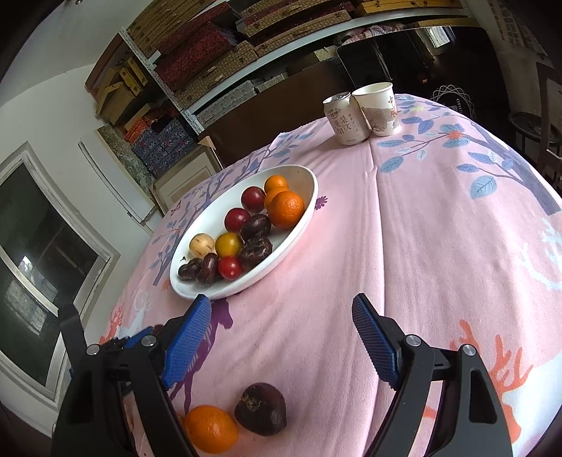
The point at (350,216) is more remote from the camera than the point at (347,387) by 0.11 m.
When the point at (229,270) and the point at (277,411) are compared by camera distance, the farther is the point at (229,270).
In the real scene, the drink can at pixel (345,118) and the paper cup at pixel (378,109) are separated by 0.06 m, point to point.
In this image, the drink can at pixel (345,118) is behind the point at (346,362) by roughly 0.18 m.
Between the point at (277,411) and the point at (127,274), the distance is 1.48 m.
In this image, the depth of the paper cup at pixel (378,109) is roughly 0.27 m.
